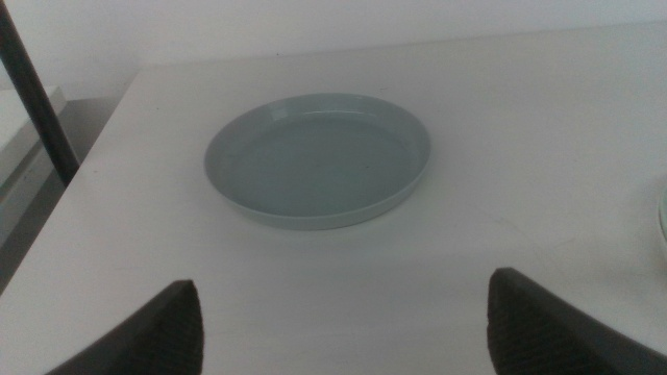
1. how far away is the spot at (588, 189) from the spot at (560, 327)
Use centimetres. Return JSON.
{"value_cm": 30.5}
2. Could you check which is nearer to the camera, the spot at (277, 267) or the spot at (353, 188)? Return JSON.
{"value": "spot at (277, 267)"}
3. distance from camera to the spot at (97, 281) in centimetres? Return JSON.
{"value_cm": 30.9}
4. what depth is the spot at (560, 327) at
Use centimetres. Return JSON.
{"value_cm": 8.7}
5. Estimate how far from the lens the spot at (252, 59) is. Use centimetres. Return JSON.
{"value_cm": 61.2}
